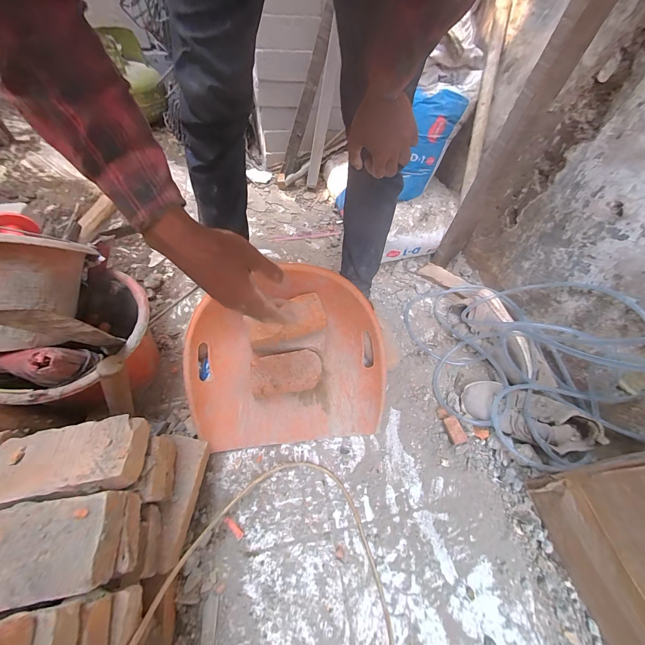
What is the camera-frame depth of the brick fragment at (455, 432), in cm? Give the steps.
Opposite edges: (447, 416), (461, 444)
True span across the line of sight ≈ 7.0 cm
Span in the image = √((461 − 447)² + (444 − 416)²) = 31 px
Focal length ≈ 290 px
Depth = focal length × true span / span in the image = 290 × 7.0 / 31 = 65.5 cm
